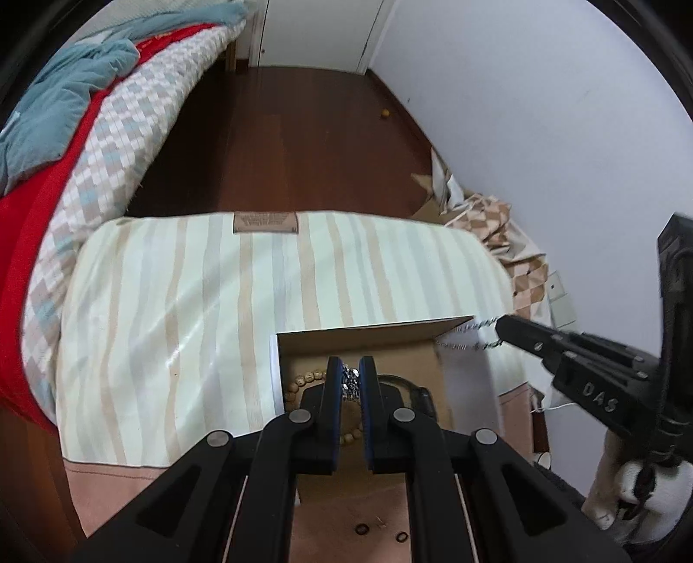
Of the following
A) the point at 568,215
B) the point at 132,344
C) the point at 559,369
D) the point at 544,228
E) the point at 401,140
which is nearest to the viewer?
the point at 559,369

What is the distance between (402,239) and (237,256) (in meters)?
0.199

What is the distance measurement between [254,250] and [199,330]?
0.326 feet

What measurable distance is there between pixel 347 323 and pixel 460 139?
1143 mm

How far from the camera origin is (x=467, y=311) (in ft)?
1.020

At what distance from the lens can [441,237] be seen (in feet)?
1.133

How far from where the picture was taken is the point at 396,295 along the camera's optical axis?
294 millimetres

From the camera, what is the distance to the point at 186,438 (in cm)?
16.8

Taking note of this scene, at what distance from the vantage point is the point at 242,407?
0.202 metres

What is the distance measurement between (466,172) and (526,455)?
110.2 centimetres

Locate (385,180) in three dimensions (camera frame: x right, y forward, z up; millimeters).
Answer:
(160, 1065, 489)

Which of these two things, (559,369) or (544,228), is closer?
(559,369)

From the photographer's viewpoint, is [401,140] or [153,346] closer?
[153,346]

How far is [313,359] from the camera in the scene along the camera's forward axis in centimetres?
23.6

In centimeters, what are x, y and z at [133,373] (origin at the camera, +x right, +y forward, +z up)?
(-20.0, 17.9, -7.3)

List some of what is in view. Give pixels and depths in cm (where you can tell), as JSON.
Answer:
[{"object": "watch", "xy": [416, 392], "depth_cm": 23.0}, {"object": "wooden bead bracelet", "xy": [303, 381]}, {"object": "box", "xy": [360, 347]}]

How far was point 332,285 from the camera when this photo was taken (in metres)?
0.275

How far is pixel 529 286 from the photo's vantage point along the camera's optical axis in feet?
2.137
